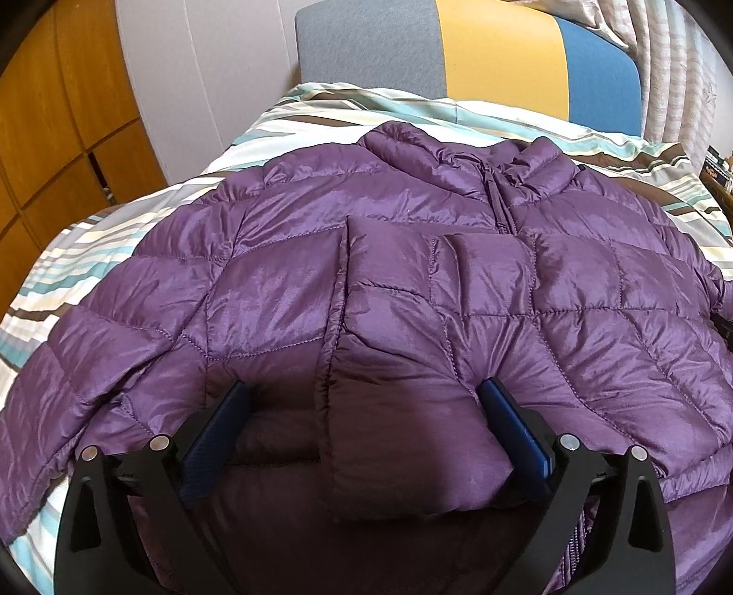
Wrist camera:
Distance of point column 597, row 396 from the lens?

roughly 87 mm

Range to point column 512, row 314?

roughly 116 mm

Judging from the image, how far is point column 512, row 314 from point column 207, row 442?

roughly 127 mm

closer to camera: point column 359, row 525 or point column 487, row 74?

point column 359, row 525

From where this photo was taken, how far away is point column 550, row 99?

roughly 559 mm

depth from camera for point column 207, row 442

roughly 68 mm

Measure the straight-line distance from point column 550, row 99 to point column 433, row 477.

roughly 950 mm

